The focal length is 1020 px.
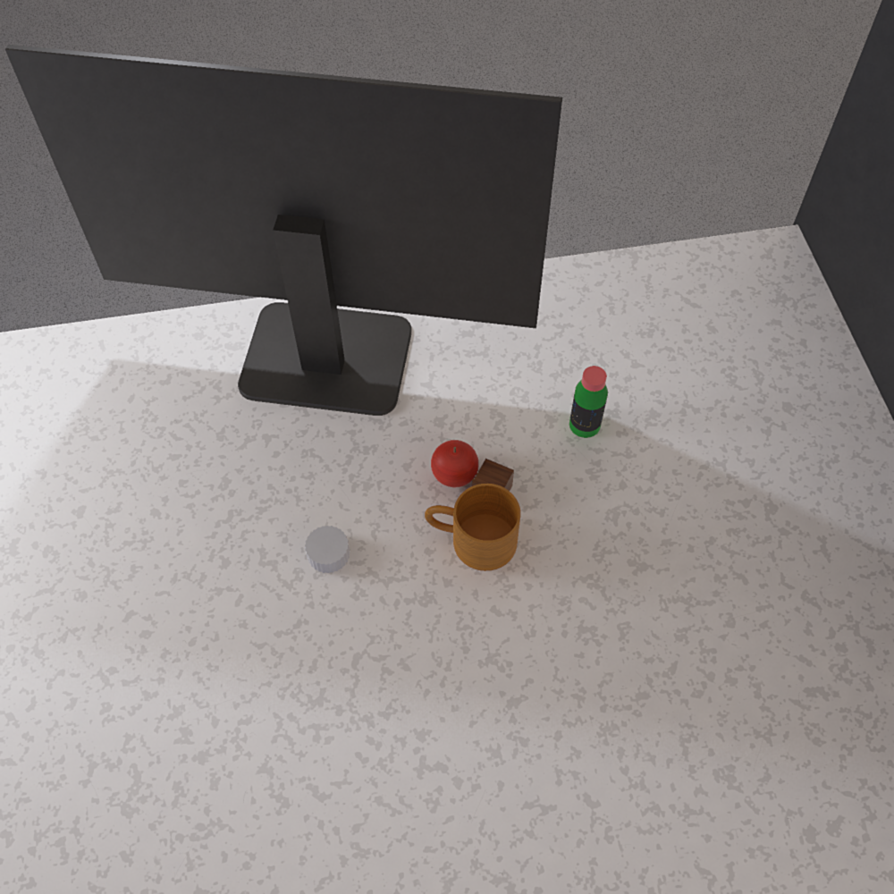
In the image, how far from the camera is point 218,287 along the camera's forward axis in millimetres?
1319

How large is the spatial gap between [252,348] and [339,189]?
35.2 centimetres

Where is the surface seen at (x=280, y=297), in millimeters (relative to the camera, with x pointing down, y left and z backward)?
(-193, 215, -1318)

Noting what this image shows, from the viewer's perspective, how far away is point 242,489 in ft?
4.31

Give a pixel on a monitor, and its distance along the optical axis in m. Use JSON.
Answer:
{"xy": [305, 204], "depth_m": 1.168}

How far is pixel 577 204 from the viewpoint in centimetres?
273.4

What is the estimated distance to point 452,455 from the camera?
1.27 m

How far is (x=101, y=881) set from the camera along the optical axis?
1066 mm

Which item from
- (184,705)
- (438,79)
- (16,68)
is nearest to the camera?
(16,68)

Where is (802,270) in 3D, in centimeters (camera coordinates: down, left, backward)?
(-26.0, -52.4, -150.9)

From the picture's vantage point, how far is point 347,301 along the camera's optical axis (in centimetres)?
130.5

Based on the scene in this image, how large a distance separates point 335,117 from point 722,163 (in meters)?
2.01

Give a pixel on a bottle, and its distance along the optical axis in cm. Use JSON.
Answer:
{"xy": [589, 402], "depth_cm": 128.8}

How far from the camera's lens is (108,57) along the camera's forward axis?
1035 mm

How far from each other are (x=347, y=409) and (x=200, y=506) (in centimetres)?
22.9

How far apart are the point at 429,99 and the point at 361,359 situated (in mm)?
464

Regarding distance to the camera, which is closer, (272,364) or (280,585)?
(280,585)

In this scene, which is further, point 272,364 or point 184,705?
point 272,364

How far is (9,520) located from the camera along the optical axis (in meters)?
1.29
